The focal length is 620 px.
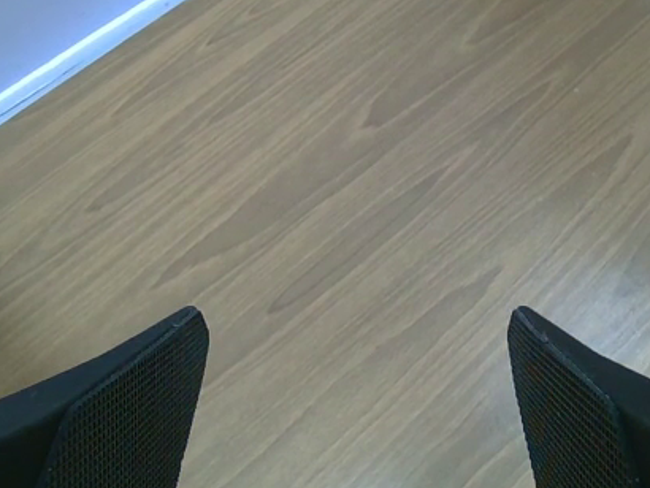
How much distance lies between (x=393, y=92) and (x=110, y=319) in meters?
0.262

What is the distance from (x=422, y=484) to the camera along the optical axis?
0.339 m

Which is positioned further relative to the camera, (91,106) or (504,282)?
(91,106)

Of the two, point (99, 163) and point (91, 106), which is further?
point (91, 106)

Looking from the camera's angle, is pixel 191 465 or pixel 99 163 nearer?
pixel 191 465

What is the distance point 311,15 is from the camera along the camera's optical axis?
1.747 ft

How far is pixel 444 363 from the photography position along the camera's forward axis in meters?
0.367

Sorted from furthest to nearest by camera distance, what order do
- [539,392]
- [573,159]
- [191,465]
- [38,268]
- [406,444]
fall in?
[38,268]
[573,159]
[191,465]
[406,444]
[539,392]

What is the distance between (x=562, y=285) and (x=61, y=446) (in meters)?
0.338

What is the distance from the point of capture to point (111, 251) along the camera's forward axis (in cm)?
46.1

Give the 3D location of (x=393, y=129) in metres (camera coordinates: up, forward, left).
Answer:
(0.085, 0.457, -0.051)

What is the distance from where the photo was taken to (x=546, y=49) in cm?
45.9

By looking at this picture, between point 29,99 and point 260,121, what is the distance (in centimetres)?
22.2

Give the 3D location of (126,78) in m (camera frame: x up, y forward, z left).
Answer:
(0.142, 0.545, 0.169)

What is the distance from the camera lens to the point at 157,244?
0.455 meters

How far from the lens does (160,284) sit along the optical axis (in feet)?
1.439

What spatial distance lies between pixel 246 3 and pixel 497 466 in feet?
1.427

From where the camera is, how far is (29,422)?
0.084 meters

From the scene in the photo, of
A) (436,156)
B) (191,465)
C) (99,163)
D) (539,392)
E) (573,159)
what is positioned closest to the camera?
(539,392)

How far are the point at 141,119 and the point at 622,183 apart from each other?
371 millimetres

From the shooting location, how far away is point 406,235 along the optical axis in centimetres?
41.3

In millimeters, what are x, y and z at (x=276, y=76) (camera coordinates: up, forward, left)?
(135, 507, 38)

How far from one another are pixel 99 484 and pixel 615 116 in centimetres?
41.9
